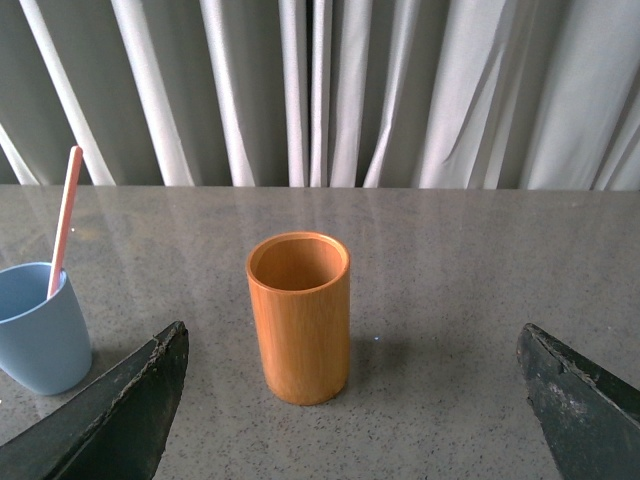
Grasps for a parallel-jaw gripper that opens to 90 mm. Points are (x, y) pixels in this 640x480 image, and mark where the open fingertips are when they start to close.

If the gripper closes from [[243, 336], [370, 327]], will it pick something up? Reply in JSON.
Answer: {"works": false, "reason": "slips"}

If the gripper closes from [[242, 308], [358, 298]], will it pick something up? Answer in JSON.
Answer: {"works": true}

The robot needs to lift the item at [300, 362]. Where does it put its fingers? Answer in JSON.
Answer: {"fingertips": [[243, 291], [355, 283]]}

